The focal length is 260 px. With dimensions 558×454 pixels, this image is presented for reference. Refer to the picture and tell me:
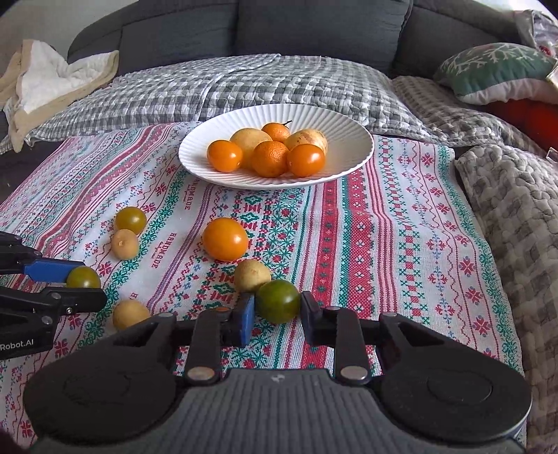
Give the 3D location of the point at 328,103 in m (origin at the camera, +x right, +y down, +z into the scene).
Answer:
(0.077, -0.199, 0.347)

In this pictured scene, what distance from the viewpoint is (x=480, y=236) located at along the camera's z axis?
199 mm

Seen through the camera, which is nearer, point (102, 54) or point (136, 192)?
point (136, 192)

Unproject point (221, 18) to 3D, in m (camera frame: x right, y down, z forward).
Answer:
(-0.208, -0.817, 0.698)

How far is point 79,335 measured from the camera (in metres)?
0.150

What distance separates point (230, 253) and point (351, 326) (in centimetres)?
12.4

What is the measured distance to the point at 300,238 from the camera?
0.211m

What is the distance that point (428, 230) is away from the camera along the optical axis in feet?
0.656

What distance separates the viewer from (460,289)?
0.166 metres

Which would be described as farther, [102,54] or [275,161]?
[102,54]

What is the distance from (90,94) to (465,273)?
4.146 ft

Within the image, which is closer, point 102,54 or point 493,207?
point 493,207

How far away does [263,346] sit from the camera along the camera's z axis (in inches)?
5.79

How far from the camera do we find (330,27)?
601mm

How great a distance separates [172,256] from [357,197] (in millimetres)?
181

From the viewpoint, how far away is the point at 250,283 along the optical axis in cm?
16.4

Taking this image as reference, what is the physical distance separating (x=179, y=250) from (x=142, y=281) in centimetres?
4.2

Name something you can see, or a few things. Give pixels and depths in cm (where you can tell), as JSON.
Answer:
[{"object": "orange tomato", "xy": [225, 239], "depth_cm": 18.9}, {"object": "yellow-green tomato", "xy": [131, 220], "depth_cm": 21.3}, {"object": "white ribbed plate", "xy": [342, 129], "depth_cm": 29.6}, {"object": "green cushion", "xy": [495, 70]}, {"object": "grey checked quilt", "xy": [244, 84], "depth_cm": 39.1}, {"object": "cream blanket", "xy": [52, 80]}]
